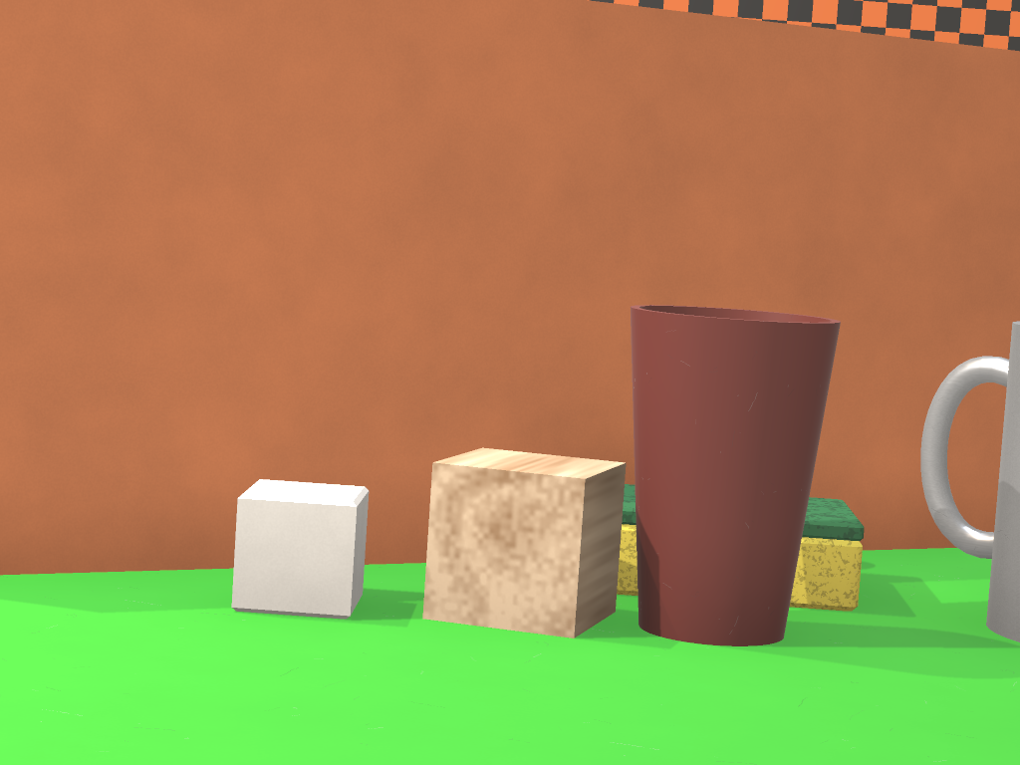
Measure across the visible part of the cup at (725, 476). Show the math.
Physical size ≈ 5.8 cm
Edge pixels: (635, 470), (811, 483)
Apparent size = sqrt((811 - 635)^2 + (483 - 470)^2) = 176 px
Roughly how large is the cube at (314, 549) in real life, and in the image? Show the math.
Physical size ≈ 4.4 cm
Edge pixels: (235, 544), (364, 553)
Apparent size = sqrt((364 - 235)^2 + (553 - 544)^2) = 129 px
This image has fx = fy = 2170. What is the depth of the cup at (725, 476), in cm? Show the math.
Distance = focal length * physical size / apparent size = 2170 * 5.8 / 176 = 71.5 cm
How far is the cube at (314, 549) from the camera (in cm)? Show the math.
Distance = focal length * physical size / apparent size = 2170 * 4.4 / 129 = 74.0 cm
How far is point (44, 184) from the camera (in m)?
0.748
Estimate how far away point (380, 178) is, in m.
0.809
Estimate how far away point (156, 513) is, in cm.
78.1
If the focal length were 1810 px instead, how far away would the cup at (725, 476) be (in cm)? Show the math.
Distance = focal length * physical size / apparent size = 1810 * 5.8 / 176 = 59.6 cm
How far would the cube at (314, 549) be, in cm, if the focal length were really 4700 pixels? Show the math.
Distance = focal length * physical size / apparent size = 4700 * 4.4 / 129 = 160.3 cm
